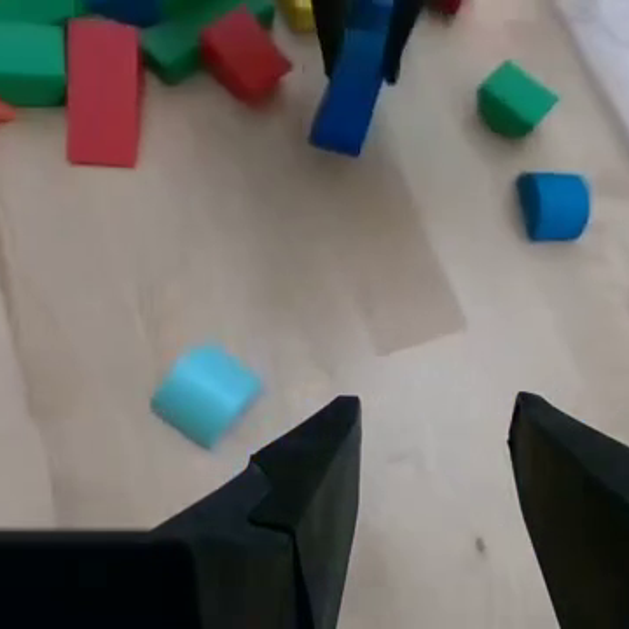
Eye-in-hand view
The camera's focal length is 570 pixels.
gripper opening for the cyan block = 3.4 centimeters
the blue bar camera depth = 25.5 centimeters
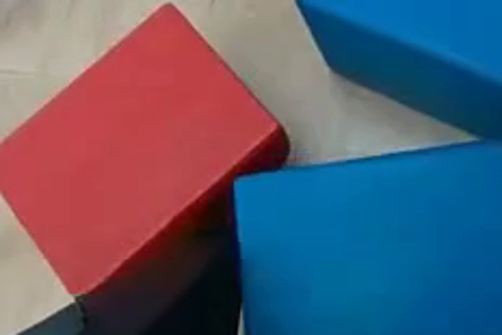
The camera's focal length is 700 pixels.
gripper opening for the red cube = 3.7 centimeters
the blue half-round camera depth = 9.0 centimeters
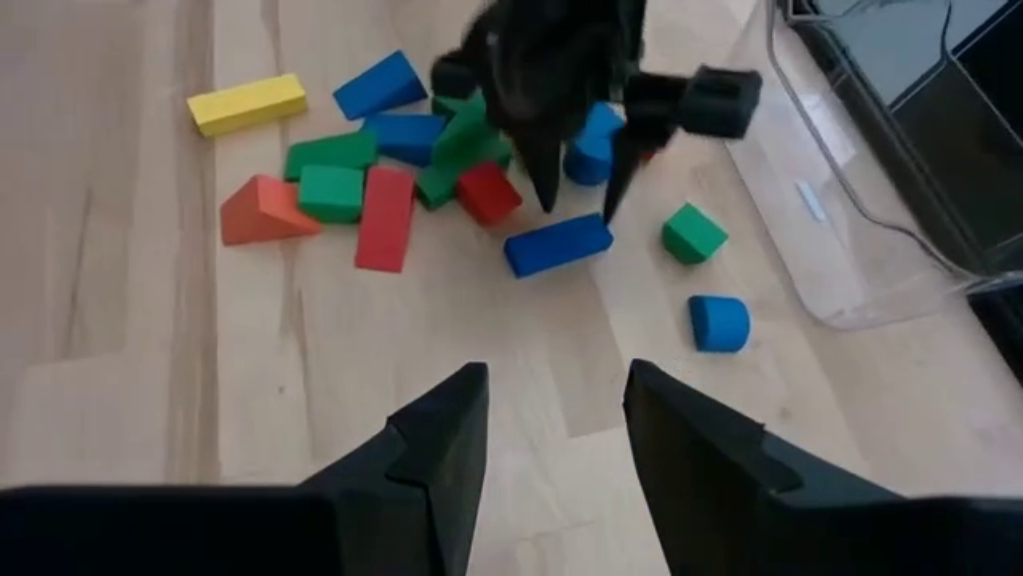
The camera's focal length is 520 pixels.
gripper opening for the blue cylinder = 3.7 centimeters
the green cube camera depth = 36.1 centimeters
